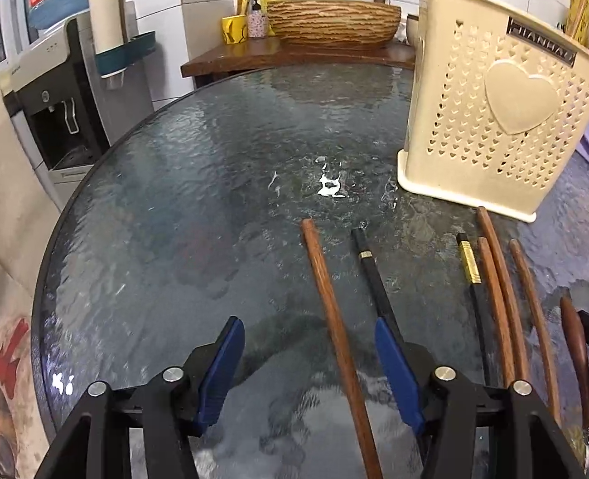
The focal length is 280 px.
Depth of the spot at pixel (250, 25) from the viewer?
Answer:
73.9 cm
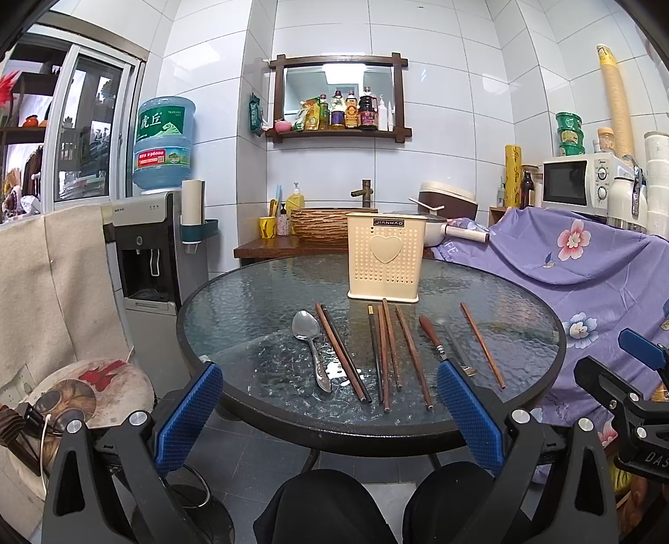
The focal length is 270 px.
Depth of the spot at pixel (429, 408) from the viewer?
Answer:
21.4 cm
